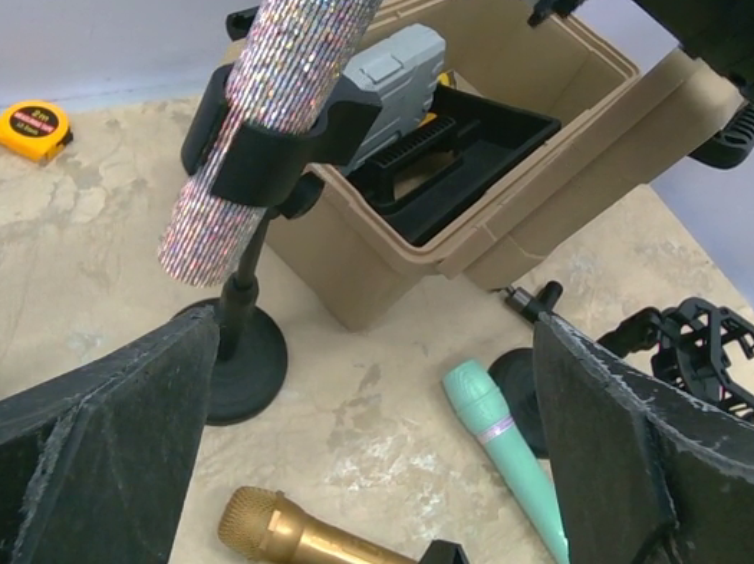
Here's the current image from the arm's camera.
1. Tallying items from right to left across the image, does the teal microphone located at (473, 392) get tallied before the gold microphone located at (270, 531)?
yes
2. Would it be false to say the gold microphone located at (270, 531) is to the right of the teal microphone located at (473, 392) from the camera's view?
yes
